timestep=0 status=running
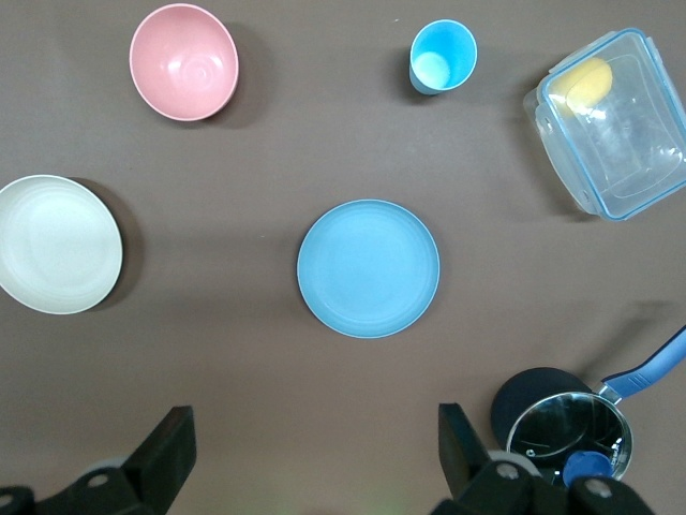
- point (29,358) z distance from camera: 25.1 inches.
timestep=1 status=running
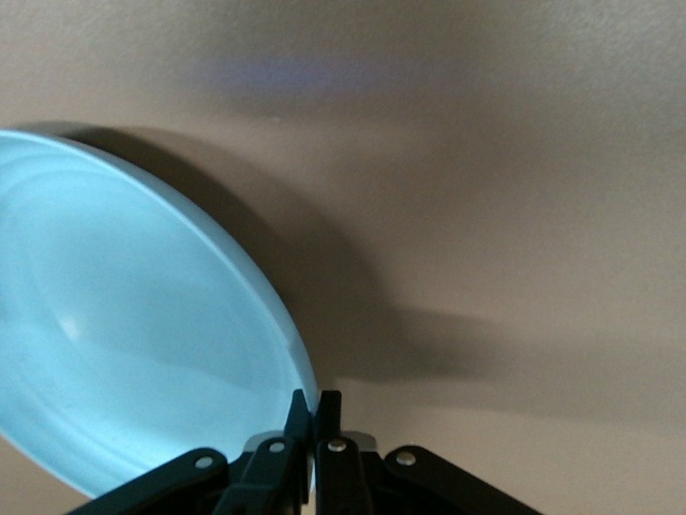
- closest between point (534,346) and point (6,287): Point (534,346).
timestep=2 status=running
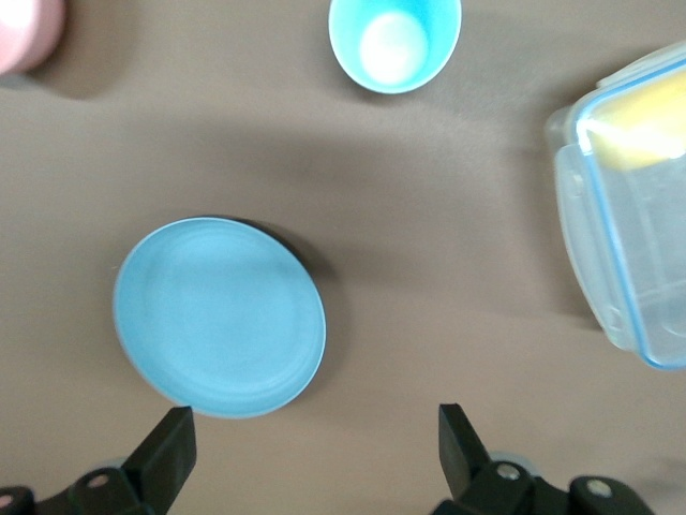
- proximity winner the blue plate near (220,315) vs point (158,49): Point (158,49).
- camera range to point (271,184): 14.1 inches.
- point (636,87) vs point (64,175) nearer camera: Point (636,87).
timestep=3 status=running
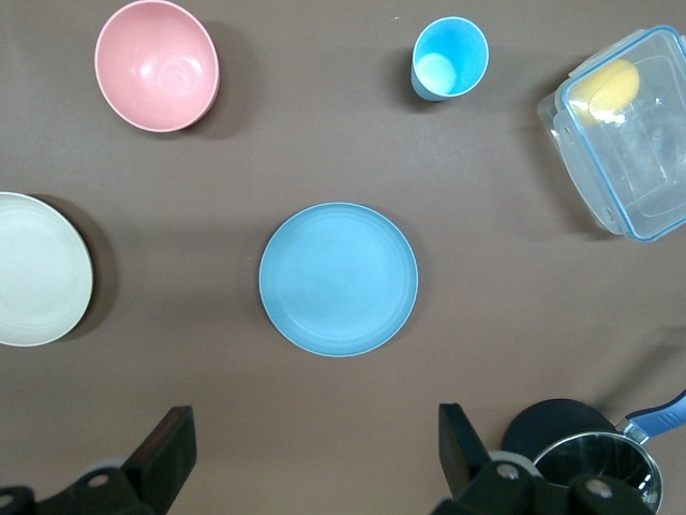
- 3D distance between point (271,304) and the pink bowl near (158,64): 12.5 inches.
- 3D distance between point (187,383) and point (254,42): 17.8 inches.
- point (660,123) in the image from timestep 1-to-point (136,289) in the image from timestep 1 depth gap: 2.3 inches.
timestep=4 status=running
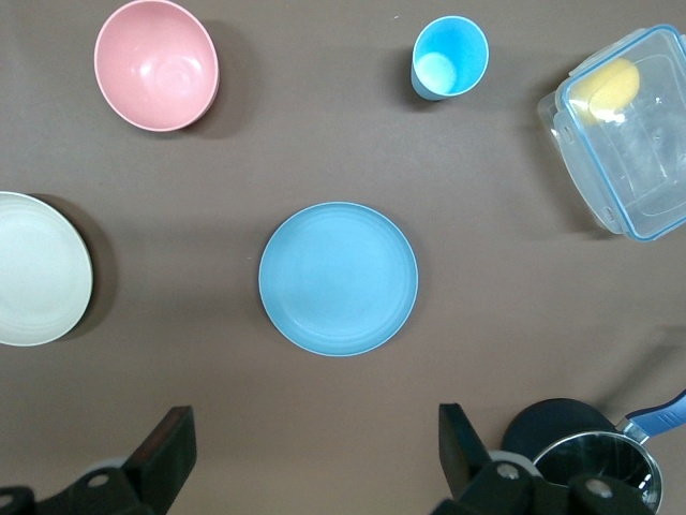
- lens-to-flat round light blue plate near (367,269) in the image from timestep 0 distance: 23.6 inches.
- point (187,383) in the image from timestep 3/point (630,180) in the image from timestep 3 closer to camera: Point (630,180) in the image from timestep 3.
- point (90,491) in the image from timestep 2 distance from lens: 3.9 inches.
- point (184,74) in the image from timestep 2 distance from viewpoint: 13.4 inches.
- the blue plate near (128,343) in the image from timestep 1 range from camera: 7.2 inches.
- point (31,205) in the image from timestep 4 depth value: 20.3 inches.
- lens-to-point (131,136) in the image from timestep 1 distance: 5.6 inches.
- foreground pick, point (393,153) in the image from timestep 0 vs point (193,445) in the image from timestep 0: Point (193,445) in the image from timestep 0.
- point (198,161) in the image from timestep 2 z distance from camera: 14.1 inches.
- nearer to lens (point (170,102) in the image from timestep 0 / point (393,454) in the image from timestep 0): Point (170,102) in the image from timestep 0.
